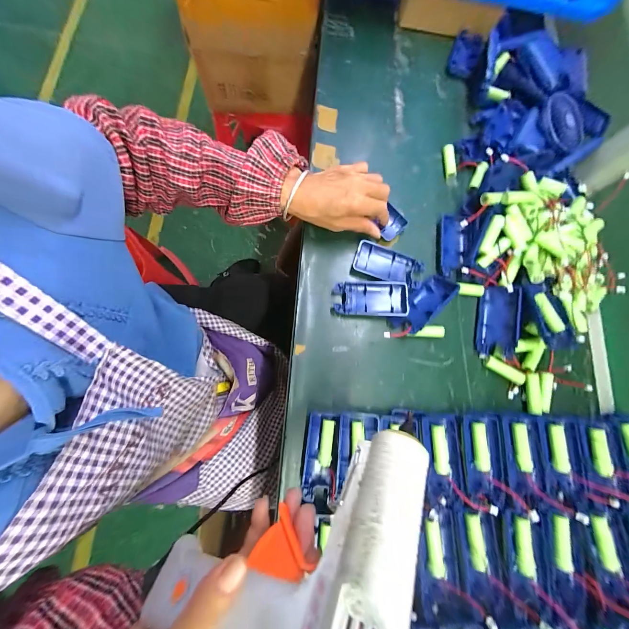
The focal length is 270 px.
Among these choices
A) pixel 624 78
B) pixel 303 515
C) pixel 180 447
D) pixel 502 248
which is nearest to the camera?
pixel 303 515

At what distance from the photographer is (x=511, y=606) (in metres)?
0.272

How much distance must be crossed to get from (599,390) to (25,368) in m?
0.590

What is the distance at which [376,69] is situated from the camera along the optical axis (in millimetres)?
439

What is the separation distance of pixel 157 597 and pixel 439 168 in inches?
22.02

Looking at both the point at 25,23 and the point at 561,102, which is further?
the point at 25,23

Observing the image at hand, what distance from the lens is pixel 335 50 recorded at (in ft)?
1.454

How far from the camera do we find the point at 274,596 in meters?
0.151

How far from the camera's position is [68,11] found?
52.36 inches

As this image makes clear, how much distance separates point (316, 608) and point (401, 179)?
464 mm

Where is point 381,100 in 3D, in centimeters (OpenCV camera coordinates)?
(10.7, -34.2, 42.5)

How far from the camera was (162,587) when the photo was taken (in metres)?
0.180

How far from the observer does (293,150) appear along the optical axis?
321 millimetres

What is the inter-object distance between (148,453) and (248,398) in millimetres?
251

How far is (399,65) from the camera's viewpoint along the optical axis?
447 millimetres

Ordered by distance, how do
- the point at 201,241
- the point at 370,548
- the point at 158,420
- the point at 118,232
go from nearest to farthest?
the point at 370,548 < the point at 118,232 < the point at 158,420 < the point at 201,241

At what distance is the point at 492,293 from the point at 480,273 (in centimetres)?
3.7

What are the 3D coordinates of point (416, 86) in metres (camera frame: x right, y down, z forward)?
(0.168, -0.375, 0.437)

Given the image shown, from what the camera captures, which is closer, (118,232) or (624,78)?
(118,232)

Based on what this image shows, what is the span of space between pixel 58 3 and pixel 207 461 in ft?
7.565

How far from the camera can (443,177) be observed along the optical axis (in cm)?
40.5

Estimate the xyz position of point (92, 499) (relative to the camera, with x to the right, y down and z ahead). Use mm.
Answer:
(-183, 152, 219)
